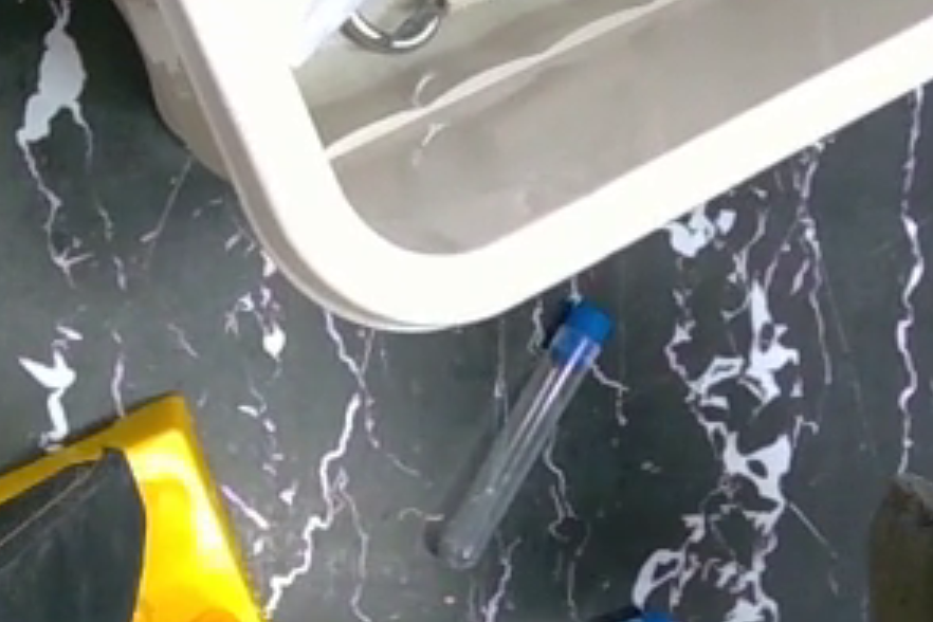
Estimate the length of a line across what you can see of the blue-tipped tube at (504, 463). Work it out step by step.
True size: about 8.4 cm
Opposite edges: (447, 561), (596, 309)
Size in pixels = sqrt((596 - 447)^2 + (561 - 309)^2) = 293 px
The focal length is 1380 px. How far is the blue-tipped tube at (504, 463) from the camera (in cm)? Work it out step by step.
Depth = focal length * true size / size in pixels = 1380 * 8.4 / 293 = 39.6 cm
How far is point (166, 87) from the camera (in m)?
0.33
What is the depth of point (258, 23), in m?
0.20
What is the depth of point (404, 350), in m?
0.38
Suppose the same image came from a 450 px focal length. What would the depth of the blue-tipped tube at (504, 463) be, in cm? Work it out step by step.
Depth = focal length * true size / size in pixels = 450 * 8.4 / 293 = 12.9 cm
